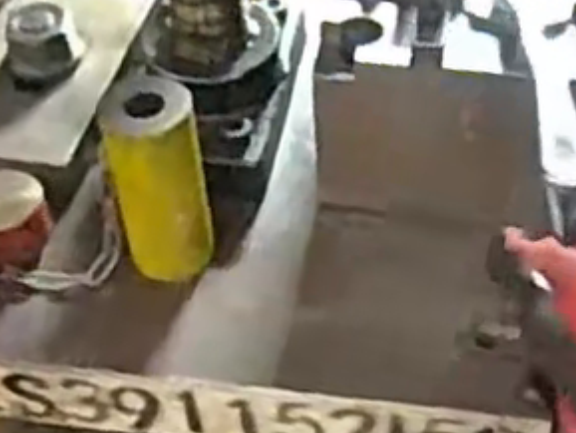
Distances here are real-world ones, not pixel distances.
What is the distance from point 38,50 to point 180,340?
0.182 metres

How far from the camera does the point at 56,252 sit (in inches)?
23.84

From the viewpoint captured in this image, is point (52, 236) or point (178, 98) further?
point (52, 236)

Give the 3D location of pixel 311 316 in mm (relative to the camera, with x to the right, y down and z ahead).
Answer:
(11, 46, 560)

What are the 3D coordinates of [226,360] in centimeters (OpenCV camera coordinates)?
(-2.8, 6.5, 54.8)

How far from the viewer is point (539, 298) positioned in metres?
0.386

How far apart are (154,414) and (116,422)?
20 millimetres

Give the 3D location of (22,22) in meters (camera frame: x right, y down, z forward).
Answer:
(-0.136, -0.099, 0.641)

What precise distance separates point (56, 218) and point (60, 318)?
0.055 m

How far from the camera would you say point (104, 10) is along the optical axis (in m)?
0.693

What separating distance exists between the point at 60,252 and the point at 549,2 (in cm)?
26.5

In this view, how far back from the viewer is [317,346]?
1.806ft

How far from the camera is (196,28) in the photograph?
1.993 feet

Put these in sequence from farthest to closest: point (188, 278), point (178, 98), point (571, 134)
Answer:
point (188, 278), point (178, 98), point (571, 134)

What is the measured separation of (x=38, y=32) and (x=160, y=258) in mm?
148

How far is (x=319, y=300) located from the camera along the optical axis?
1.866 ft

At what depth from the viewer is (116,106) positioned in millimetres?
534

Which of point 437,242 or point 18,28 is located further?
point 18,28

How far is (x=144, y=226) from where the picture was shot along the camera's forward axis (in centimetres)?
56.2

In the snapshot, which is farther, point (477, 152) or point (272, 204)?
point (272, 204)

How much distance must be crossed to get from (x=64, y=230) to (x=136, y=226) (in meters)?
0.061

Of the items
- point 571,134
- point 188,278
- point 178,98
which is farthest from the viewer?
point 188,278

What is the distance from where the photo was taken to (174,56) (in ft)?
2.053
